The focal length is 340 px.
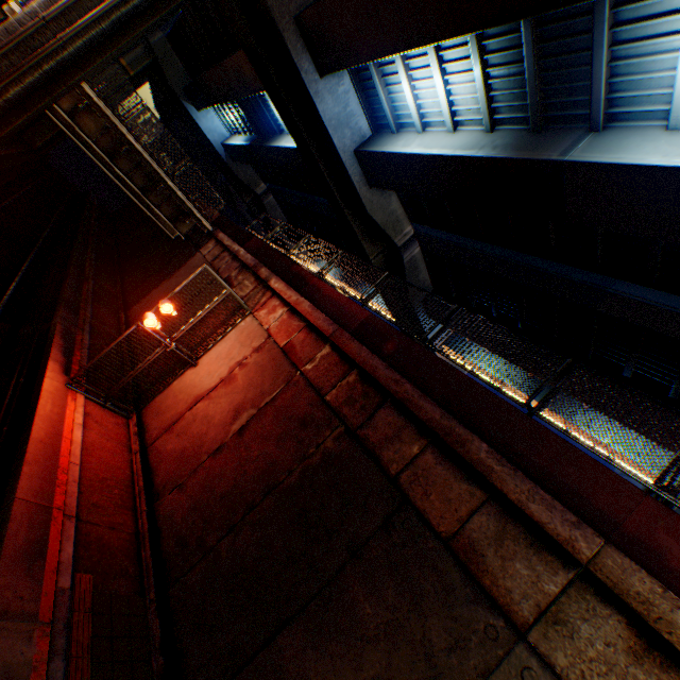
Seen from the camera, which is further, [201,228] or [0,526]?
[201,228]

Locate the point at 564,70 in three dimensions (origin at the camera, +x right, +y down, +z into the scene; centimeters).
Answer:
(599, -718, 906)

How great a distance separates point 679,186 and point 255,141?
95.9 feet

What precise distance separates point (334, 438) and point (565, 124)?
36.9 ft

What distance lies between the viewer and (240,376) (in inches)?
370

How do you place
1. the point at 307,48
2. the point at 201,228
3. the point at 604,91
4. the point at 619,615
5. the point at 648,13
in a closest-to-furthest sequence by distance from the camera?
the point at 619,615 < the point at 648,13 < the point at 604,91 < the point at 307,48 < the point at 201,228

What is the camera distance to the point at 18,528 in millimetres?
5441

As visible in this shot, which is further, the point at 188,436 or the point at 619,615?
the point at 188,436

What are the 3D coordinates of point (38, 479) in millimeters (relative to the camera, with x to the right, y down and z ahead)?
(-5644, 2618, 6371)

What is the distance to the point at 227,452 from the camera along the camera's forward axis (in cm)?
789

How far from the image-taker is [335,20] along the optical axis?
11.9m

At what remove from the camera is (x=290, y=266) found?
480 inches

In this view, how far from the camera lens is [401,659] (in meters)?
4.30

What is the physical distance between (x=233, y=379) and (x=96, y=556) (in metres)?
4.57

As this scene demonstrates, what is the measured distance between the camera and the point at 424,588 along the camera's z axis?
15.2 feet

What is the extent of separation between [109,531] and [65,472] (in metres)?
1.54

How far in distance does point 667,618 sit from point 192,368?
11.0 metres

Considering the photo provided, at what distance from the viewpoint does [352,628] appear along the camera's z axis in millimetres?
4742

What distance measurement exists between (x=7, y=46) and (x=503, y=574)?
17961 millimetres

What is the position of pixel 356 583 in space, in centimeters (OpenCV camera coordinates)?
(24, 361, 504)

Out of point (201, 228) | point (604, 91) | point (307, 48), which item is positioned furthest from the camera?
point (201, 228)

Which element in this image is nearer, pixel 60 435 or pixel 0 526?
pixel 0 526

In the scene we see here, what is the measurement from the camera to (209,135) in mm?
35406
